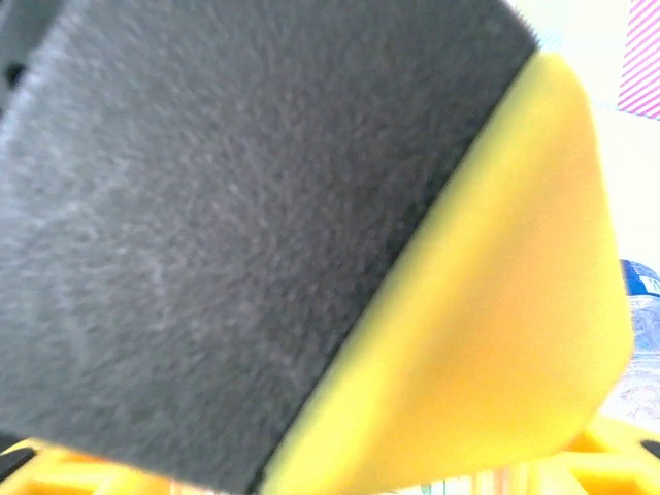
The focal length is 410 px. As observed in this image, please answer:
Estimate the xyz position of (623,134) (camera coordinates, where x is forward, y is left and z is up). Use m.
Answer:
(0.477, -0.355, 0.136)

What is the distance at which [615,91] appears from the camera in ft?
1.708

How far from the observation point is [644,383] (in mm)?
287

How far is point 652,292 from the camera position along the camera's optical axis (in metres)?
0.268

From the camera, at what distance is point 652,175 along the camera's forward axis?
0.419m

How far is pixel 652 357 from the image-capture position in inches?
11.64

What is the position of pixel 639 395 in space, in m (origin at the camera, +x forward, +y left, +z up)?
(0.283, -0.222, -0.103)

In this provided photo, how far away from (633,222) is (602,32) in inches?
10.62

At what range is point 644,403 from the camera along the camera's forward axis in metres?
0.279

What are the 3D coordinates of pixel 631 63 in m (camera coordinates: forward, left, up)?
(0.486, -0.370, 0.224)

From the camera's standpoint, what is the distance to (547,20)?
1.832 ft

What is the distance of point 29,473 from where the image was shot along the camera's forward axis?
0.057m

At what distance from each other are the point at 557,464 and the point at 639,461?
1.2cm

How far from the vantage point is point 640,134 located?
1.531 feet

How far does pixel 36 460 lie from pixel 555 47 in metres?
0.702

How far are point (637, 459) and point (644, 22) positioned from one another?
1.904 feet
